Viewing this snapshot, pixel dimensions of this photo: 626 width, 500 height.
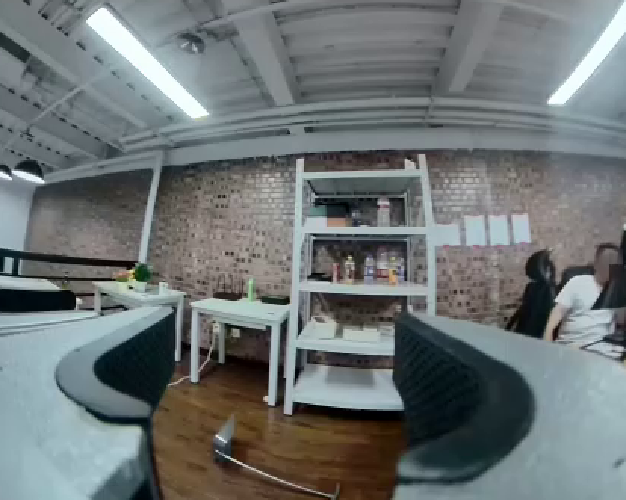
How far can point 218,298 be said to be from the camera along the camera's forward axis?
2132mm

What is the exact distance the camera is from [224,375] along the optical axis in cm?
203.6

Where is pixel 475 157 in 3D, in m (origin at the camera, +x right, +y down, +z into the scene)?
(1.773, -0.887, 2.079)

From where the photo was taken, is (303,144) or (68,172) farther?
(68,172)

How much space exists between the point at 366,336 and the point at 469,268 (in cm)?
124.7

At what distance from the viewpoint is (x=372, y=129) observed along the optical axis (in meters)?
2.224

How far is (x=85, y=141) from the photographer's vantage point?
235.9 centimetres

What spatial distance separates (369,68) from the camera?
5.591ft

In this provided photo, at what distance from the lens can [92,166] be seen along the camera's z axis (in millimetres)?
2709

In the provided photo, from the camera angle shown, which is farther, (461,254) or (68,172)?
(68,172)

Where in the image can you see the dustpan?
(229,437)

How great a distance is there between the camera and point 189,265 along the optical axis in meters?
2.439

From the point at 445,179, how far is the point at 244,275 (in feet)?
7.552

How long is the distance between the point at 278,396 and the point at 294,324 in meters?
0.760

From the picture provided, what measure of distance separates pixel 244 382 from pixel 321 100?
300.1cm

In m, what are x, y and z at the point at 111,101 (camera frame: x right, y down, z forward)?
(-2.098, -1.456, 1.469)

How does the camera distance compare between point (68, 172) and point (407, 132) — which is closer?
point (407, 132)

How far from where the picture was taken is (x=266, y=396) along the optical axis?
1.755m
